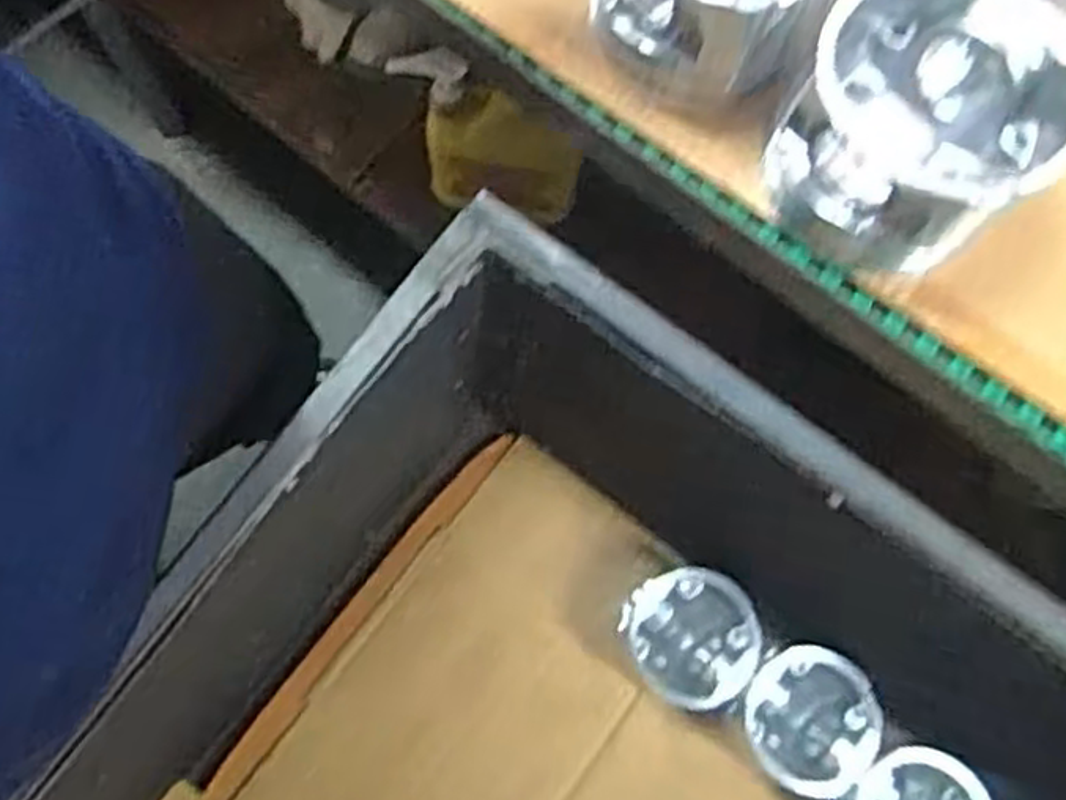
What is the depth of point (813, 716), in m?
0.89
